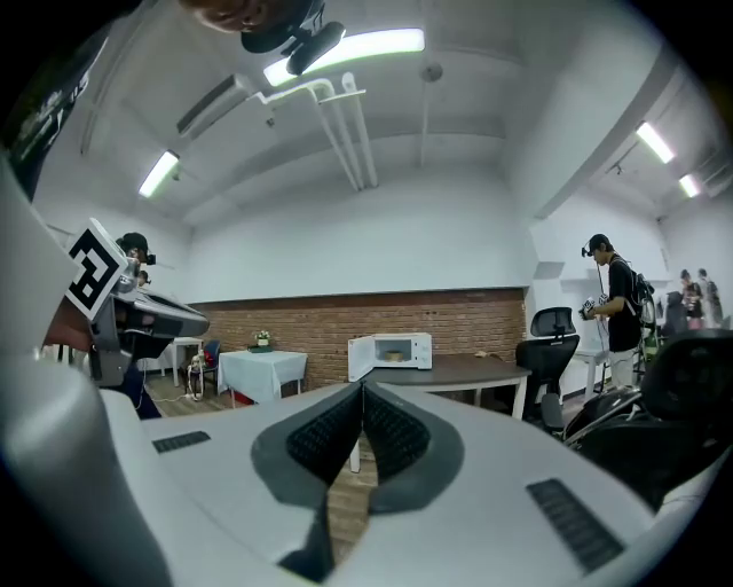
The small container near (394, 355) has a depth from the camera of 1.31 meters.
The depth of the dark-topped table near (482, 370) is 0.99 meters.
In this photo, of the spot at (213, 235) and the spot at (259, 178), the more distant one is the spot at (213, 235).
The depth of the spot at (290, 181) is 2.08 meters.
The estimated depth of the spot at (449, 235) from the camera is 1.64 meters.
